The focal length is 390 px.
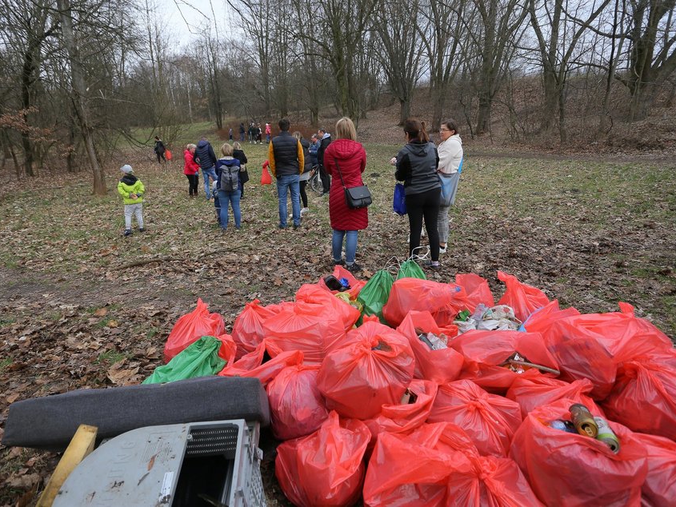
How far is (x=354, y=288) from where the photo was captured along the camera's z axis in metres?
3.42

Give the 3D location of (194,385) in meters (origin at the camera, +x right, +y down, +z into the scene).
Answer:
(-0.70, 0.64, 1.84)

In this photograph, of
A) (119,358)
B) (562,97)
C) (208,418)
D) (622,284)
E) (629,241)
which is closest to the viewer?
(208,418)

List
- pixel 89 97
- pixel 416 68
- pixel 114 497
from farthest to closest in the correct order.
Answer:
1. pixel 416 68
2. pixel 89 97
3. pixel 114 497

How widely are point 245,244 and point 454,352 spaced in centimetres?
482

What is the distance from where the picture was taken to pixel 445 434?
1.80 metres

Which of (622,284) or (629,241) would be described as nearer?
(622,284)

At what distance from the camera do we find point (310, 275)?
4944 millimetres

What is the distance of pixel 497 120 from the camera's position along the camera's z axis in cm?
2334

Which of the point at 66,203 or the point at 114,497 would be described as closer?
the point at 114,497

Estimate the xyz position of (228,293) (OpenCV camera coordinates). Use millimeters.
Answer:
(-1313, 483, 4576)

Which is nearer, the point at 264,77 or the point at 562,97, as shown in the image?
the point at 562,97

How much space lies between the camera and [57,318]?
410 cm

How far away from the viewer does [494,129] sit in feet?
72.3

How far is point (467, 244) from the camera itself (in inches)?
227

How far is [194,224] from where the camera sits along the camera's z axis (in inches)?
321

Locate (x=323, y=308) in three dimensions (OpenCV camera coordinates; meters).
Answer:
(-0.10, 0.38, 2.65)

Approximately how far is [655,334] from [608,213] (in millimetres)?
5738

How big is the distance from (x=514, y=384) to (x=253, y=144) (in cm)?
2883

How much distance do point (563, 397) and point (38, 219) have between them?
11680 mm

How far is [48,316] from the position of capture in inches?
166

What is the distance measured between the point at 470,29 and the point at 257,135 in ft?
53.8

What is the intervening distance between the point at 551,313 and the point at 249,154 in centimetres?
2040
